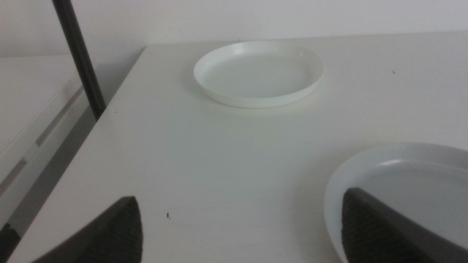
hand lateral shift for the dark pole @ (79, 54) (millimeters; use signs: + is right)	-187
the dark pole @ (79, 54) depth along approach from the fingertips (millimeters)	304
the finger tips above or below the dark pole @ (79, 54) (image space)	below
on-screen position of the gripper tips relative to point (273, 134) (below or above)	below
